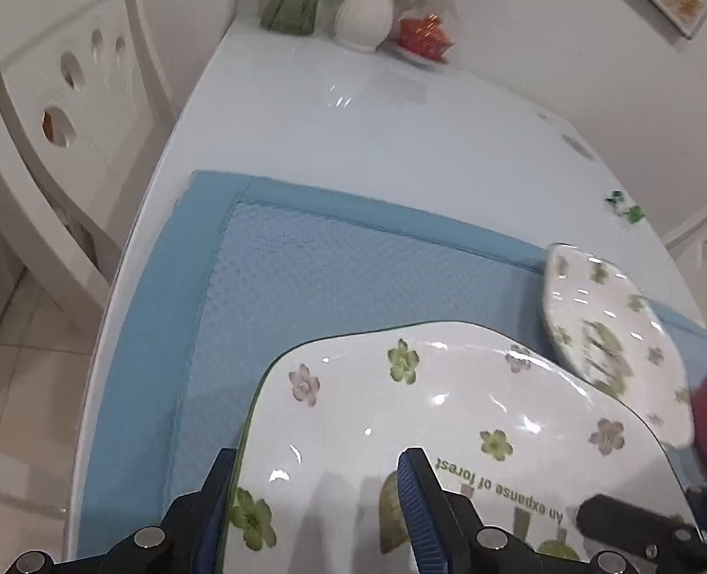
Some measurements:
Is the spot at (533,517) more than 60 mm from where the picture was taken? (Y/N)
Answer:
Y
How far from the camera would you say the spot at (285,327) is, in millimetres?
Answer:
209 mm
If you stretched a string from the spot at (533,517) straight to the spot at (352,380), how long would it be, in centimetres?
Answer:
9.6 cm
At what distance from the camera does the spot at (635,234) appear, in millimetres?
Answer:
557 mm
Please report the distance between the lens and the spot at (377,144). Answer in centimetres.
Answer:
39.5 cm
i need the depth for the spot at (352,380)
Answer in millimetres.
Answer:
142 mm
